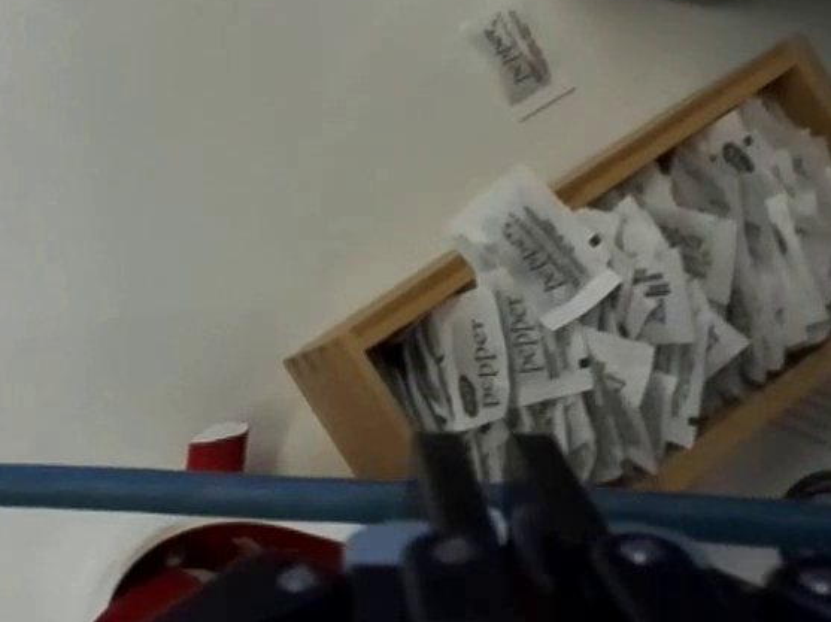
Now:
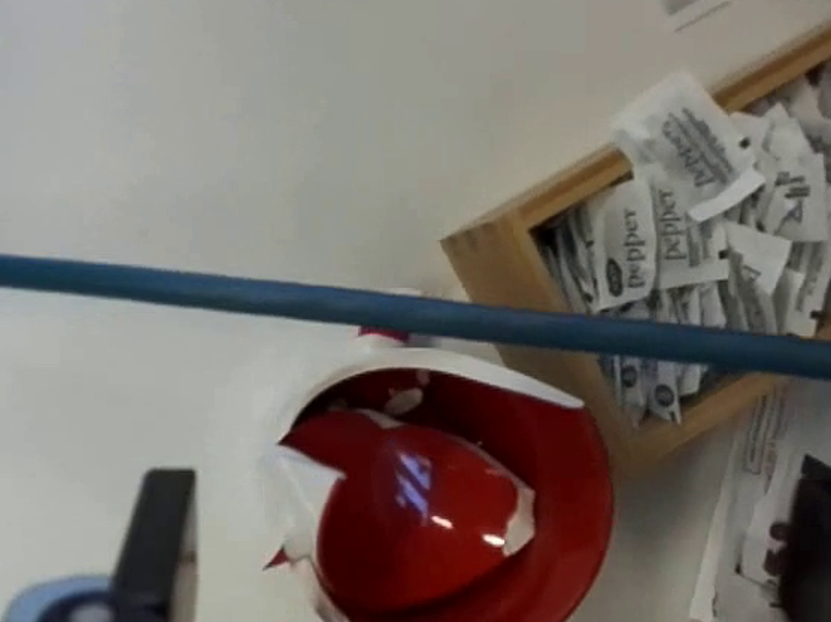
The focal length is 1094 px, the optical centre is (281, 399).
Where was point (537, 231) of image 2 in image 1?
[378, 351]
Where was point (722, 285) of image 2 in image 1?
[588, 397]
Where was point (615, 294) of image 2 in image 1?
[471, 415]
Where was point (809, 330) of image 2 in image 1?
[688, 440]
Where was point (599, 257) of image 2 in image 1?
[450, 374]
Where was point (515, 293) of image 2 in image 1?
[362, 417]
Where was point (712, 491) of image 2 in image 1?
hidden
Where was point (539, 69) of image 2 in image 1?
[377, 170]
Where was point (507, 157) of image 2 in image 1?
[351, 267]
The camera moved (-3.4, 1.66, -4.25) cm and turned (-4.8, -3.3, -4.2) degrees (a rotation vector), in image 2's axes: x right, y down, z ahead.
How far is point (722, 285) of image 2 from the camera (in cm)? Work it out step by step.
Match in image 1: (588, 397)
Lens distortion: small
Corrected for the turn = (588, 397) rotated by (4.8, 3.3, 4.2) degrees = (661, 330)
Shift in x = 661 − 722 = -61 px
Pixels from centre = 661 − 281 = 380 px
Depth = (focal length × move right − pixels from centre × move ahead) ÷ shift = (1094 × (-3.4) − 380 × (-4.25)) ÷ (-61) = (-3719.6 − (-1615)) ÷ (-61) = -2104.6 ÷ (-61) = 34.5 cm
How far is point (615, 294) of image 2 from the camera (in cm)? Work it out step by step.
Match in image 1: (471, 415)
Lens distortion: small
Corrected for the turn = (471, 415) rotated by (4.8, 3.3, 4.2) degrees = (539, 339)
Shift in x = 539 − 615 = -76 px
Pixels from centre = 539 − 281 = 258 px
Depth = (focal length × move right − pixels from centre × move ahead) ÷ shift = (1094 × (-3.4) − 258 × (-4.25)) ÷ (-76) = (-3719.6 − (-1096.5)) ÷ (-76) = -2623.1 ÷ (-76) = 34.5 cm
